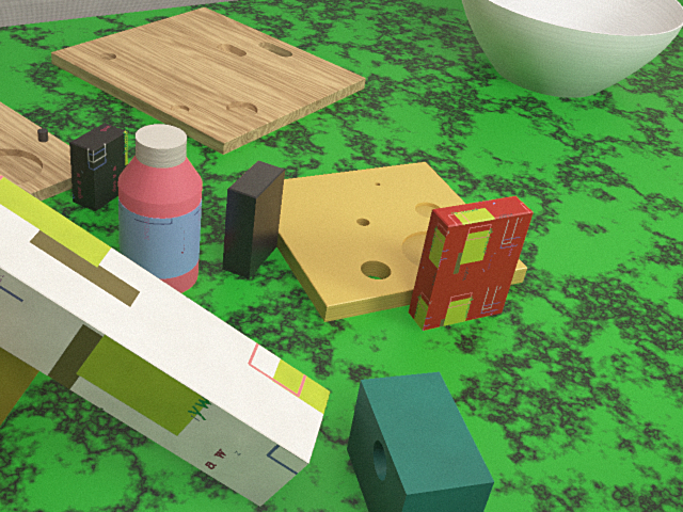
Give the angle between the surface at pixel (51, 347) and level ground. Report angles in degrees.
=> 90 degrees
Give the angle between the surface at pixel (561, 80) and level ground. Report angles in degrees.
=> 51 degrees
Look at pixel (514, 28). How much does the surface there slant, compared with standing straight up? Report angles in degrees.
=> 19 degrees
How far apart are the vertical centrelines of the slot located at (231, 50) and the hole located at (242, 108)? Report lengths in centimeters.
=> 12.4 centimeters
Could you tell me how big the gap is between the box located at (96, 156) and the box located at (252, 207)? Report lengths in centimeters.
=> 10.6 centimeters
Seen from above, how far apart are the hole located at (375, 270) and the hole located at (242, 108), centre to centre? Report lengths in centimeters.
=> 24.3 centimeters
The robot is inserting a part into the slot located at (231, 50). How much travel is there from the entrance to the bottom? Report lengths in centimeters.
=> 0.8 centimeters
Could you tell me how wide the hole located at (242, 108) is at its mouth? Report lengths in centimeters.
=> 2.8 centimeters
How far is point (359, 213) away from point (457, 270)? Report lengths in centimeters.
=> 12.3 centimeters
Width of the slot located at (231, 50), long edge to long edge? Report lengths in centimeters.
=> 1.8 centimeters
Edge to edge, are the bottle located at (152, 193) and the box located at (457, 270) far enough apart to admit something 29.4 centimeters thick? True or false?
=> false
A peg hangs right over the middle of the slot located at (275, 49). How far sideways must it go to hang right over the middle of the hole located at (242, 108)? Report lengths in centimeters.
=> 13.8 centimeters
